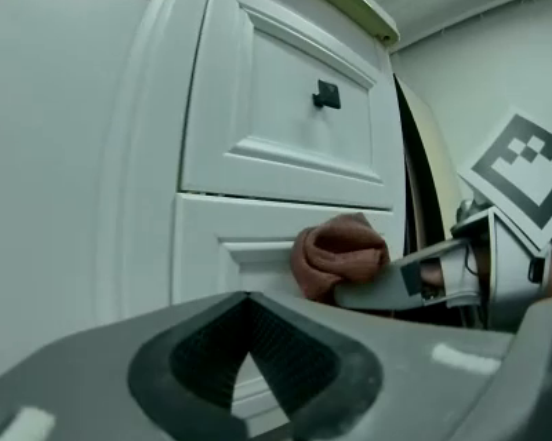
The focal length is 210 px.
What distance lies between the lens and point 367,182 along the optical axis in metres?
0.258

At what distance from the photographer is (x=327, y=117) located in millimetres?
221

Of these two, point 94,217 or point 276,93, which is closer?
point 94,217

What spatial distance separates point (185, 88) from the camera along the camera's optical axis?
0.415 ft

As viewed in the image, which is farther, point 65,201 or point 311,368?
point 65,201

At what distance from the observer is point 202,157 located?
0.140m

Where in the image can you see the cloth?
(340,257)

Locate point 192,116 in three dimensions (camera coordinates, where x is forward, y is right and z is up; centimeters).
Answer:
(13.2, -6.1, 7.7)

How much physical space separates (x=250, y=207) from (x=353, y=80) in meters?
0.240

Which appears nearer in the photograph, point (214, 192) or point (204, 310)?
point (204, 310)

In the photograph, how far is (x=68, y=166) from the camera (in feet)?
0.298

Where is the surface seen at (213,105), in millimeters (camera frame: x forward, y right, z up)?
(141, -47, 90)

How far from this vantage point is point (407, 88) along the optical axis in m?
1.652

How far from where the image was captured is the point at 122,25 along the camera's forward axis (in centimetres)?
9.1

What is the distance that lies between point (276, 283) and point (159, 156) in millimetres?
144

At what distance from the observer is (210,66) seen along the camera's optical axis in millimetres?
135

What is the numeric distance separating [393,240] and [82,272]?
14.31 inches

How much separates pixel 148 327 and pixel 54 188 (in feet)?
0.364
